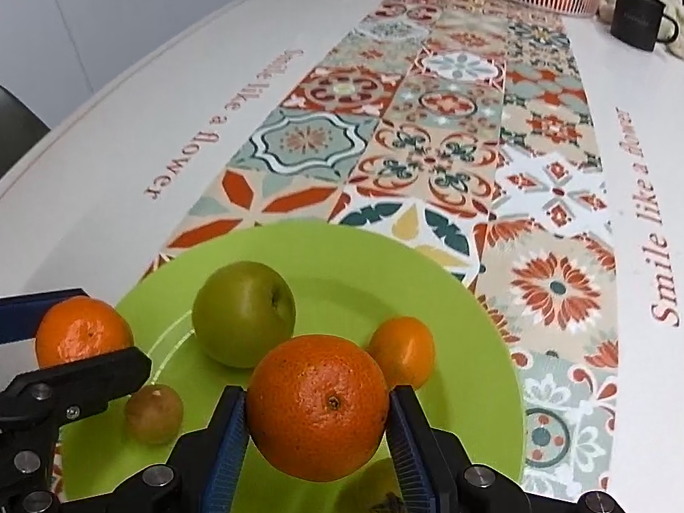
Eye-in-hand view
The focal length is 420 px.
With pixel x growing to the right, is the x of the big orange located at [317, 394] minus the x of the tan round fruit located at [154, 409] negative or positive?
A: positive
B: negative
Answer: A
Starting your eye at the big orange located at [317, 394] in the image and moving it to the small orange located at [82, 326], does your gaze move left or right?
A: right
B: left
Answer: B
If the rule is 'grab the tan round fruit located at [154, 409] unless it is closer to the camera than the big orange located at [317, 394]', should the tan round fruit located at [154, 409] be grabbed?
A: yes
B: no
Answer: A
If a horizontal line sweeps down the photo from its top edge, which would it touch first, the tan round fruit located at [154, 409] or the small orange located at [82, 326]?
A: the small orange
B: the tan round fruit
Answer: A
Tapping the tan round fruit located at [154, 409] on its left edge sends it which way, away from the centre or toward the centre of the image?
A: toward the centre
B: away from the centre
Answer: A
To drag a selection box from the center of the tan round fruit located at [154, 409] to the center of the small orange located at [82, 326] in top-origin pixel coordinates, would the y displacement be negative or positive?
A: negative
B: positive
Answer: A
